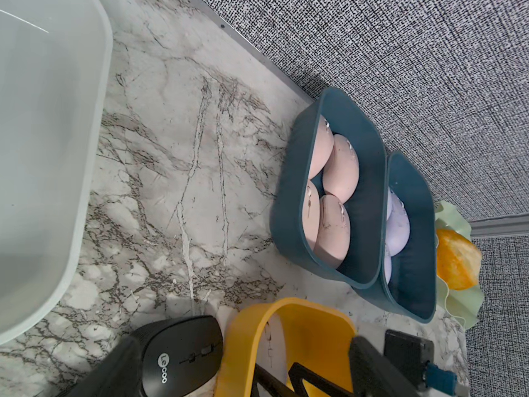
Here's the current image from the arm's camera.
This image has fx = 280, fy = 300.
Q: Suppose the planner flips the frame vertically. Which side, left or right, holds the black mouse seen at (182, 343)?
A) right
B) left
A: B
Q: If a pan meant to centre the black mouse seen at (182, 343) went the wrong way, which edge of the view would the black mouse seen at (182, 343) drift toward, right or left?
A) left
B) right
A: A
